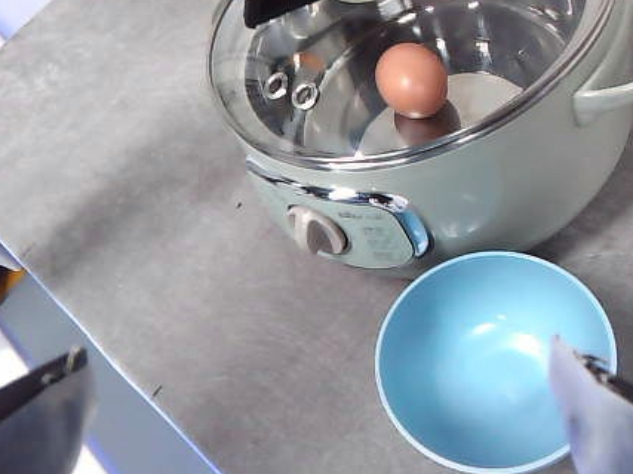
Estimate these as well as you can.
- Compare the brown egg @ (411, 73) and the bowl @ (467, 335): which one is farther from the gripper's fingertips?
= brown egg
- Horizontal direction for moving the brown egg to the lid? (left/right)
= right
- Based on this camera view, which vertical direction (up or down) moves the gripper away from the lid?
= down
